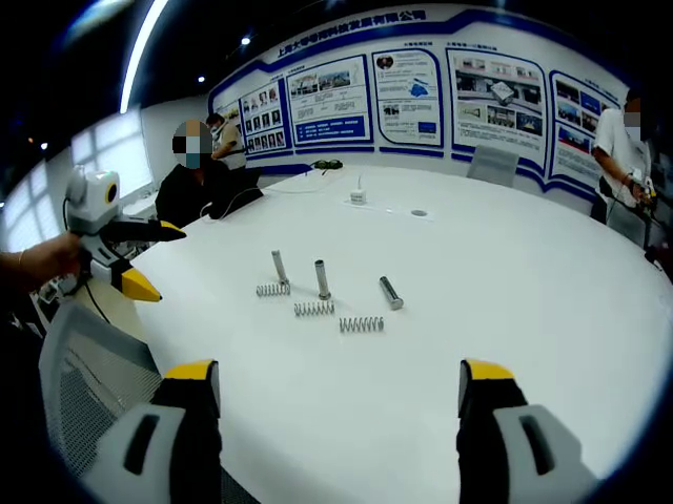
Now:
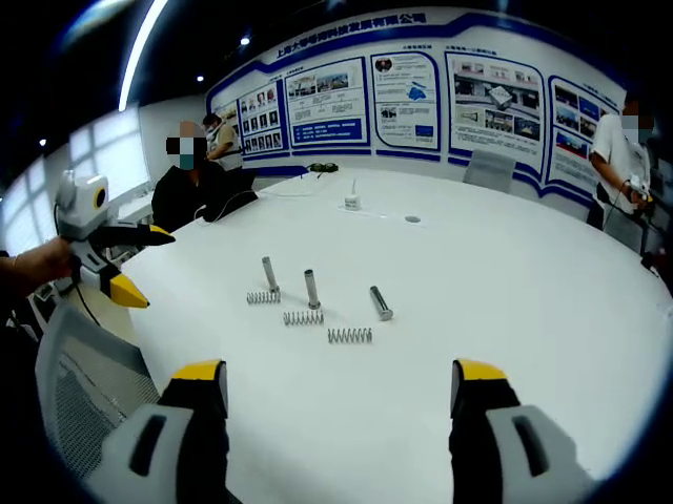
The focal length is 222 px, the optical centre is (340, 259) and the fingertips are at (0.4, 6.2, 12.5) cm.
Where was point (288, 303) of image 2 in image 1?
[298, 295]
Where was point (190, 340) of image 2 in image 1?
[195, 337]
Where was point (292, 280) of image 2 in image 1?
[300, 274]
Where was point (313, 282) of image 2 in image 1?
[324, 273]
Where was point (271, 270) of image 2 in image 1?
[281, 263]
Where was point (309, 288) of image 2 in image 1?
[320, 278]
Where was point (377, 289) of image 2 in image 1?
[386, 279]
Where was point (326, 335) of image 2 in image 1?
[337, 325]
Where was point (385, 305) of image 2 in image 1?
[395, 294]
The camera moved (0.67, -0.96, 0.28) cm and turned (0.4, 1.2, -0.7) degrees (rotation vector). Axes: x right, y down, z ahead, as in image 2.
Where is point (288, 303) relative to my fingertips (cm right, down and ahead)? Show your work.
In image 1: (298, 295)
Lens distortion: small
With the camera's turn undone = (298, 295) rotated by (-0.4, -1.2, 0.7) degrees = (293, 296)
Disparity in y = 296 − 303 = -7 px, too small to triangulate
Depth by eye ≈ 30.8 cm
Right of the camera ≈ -7.4 cm
Down from the camera ≈ 6.4 cm
From the fingertips = (right, down, depth) − fingertips = (-7.4, 6.4, 30.8) − (0.4, 6.2, 12.5) = (-7.8, 0.2, 18.3) cm
Is that point where the fingertips would close? no
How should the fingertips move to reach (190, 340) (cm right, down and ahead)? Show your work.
In image 1: (195, 337)
Lens distortion: too large to triangulate
Depth by eye ≈ 24.4 cm
Right of the camera ≈ -21.0 cm
Down from the camera ≈ 11.4 cm
From the fingertips = (right, down, depth) − fingertips = (-21.0, 11.4, 24.4) − (0.4, 6.2, 12.5) = (-21.4, 5.2, 11.9) cm
Is that point where the fingertips would close? no
